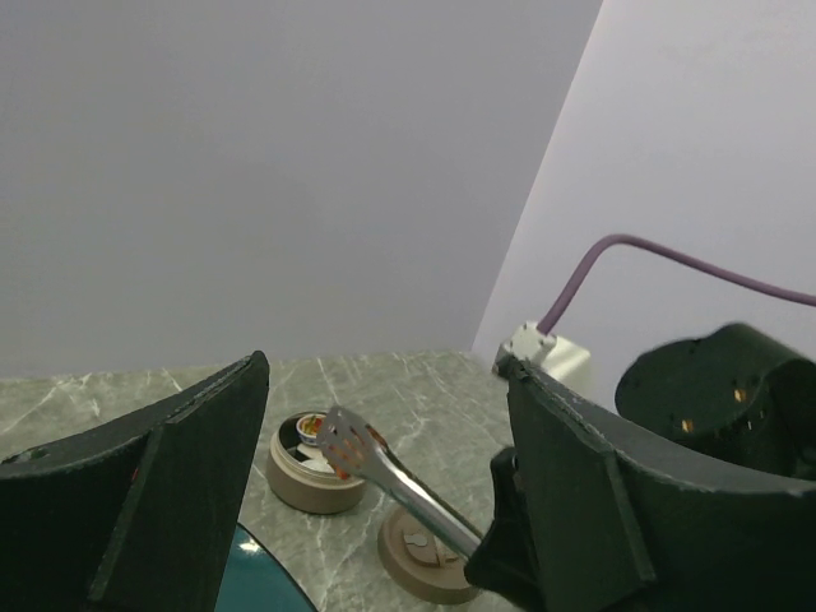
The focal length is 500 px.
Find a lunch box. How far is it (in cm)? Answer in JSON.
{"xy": [300, 485], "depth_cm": 49.5}
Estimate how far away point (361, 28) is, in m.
0.633
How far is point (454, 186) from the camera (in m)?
0.848
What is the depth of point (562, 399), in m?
0.108
